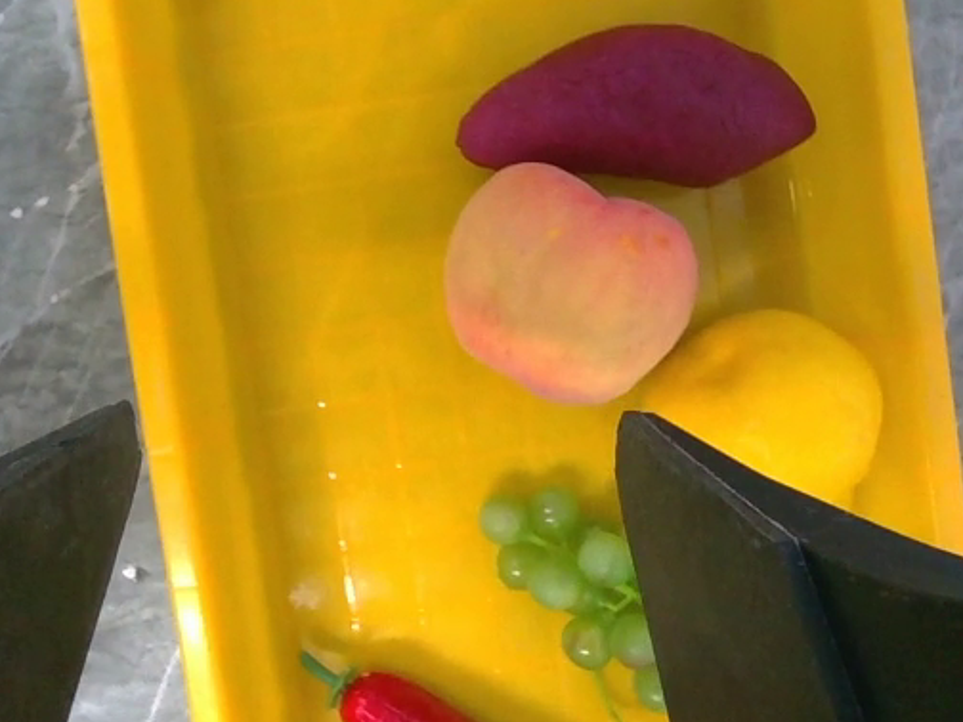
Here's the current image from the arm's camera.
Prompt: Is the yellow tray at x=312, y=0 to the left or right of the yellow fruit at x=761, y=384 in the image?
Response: Left.

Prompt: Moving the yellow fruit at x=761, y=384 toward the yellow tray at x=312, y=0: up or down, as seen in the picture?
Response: Up.

